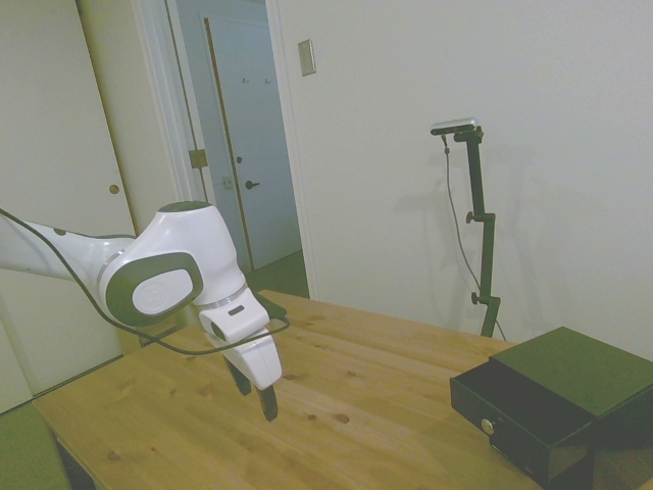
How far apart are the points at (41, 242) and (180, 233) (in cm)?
16.6
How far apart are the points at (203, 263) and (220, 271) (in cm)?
2.6
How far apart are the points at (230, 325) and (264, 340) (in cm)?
5.1
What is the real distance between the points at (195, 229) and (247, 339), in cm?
15.8
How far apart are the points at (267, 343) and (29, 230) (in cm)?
31.9
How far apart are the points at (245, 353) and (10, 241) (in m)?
0.300
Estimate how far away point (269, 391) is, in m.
0.597
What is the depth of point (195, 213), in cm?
50.7
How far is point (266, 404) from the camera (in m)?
0.602
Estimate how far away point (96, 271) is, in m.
0.509
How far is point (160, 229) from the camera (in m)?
0.496
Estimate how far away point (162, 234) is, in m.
0.493
